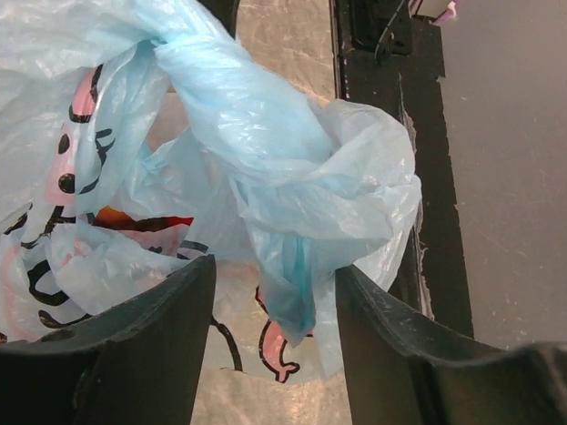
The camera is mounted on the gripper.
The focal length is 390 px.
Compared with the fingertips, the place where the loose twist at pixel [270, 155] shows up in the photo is higher.
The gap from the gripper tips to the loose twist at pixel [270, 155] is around 4.8 centimeters.
